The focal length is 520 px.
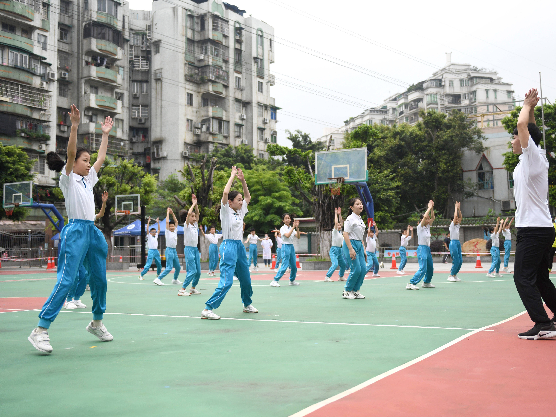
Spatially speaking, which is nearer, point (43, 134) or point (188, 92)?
point (43, 134)

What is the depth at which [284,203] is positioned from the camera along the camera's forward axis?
1522 inches

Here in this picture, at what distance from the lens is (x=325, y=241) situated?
89.2 feet

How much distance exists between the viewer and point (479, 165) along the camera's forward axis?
4552 cm

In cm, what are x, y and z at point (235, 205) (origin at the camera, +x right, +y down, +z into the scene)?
(-66, -5, 819)

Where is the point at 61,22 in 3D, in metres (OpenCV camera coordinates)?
(-20.03, -17.20, 48.52)

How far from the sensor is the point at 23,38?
41429 mm

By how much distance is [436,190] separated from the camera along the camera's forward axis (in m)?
44.7

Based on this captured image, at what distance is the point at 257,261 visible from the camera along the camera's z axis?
33.4m

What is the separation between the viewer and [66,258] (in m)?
5.63

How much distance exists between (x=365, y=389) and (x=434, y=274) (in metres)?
16.5

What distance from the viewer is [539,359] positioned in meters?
4.55

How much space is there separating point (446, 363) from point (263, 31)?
62607 millimetres

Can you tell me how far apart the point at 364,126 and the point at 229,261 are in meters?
22.9

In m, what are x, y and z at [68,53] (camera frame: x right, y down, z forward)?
(-19.50, -14.44, 48.77)

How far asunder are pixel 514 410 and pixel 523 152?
3.42m

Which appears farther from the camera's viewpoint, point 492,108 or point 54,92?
point 492,108

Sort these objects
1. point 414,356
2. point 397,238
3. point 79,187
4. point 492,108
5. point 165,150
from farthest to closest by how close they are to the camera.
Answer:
point 492,108, point 165,150, point 397,238, point 79,187, point 414,356

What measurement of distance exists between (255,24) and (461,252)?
160 feet

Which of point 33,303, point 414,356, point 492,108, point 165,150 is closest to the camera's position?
point 414,356

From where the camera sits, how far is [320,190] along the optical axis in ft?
90.7

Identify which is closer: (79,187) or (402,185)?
(79,187)

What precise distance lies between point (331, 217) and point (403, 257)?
24.3 ft
